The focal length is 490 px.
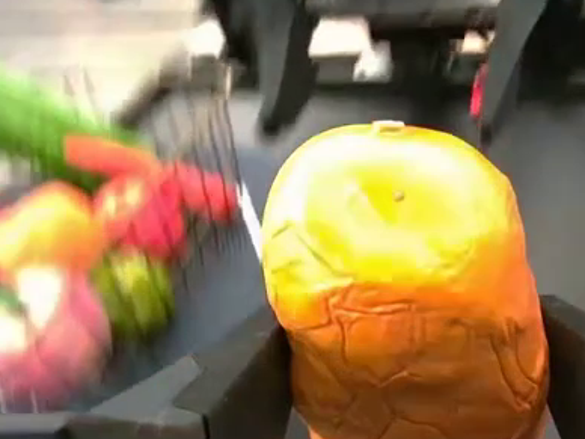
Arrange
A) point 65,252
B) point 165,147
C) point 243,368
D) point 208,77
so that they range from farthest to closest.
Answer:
point 208,77, point 165,147, point 65,252, point 243,368

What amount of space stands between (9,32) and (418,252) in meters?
4.395

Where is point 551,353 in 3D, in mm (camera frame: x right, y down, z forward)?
(48, 25, 83)

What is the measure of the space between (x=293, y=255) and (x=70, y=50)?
3.660 m

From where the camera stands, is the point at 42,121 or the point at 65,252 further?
the point at 42,121

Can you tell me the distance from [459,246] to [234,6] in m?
0.189

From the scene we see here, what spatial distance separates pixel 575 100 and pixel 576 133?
60mm

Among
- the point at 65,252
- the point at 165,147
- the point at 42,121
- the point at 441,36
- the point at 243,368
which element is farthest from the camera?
the point at 165,147

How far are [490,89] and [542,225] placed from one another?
0.880 ft

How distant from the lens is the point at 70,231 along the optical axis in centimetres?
36.8

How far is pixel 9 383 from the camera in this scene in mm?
307

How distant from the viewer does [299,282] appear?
0.083 metres

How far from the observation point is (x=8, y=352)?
0.302 meters

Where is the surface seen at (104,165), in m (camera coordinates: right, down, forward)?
(-0.156, -0.046, 0.446)

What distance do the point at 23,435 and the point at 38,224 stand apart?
35.7 cm

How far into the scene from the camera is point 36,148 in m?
0.445

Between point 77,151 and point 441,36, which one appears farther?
point 77,151

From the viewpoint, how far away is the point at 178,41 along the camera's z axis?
302.0 cm

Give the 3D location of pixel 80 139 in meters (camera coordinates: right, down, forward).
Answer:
(-0.177, -0.068, 0.452)

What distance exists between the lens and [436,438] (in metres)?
0.081

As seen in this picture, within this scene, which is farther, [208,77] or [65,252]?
[208,77]

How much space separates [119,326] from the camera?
37.7cm

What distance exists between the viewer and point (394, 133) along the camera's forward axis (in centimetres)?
9.1
